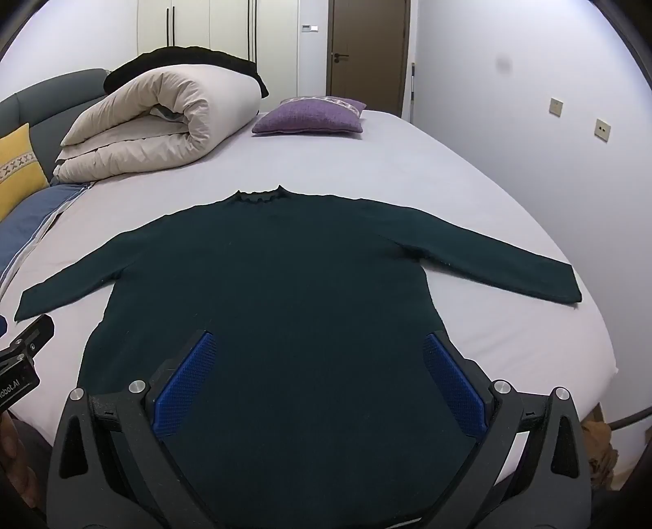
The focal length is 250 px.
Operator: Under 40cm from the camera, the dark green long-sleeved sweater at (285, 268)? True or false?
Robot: true
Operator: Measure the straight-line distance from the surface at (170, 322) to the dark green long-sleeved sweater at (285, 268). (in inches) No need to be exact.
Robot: about 6in
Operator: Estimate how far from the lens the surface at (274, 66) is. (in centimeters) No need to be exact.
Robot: about 185cm
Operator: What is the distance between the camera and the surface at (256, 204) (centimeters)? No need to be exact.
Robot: about 41cm
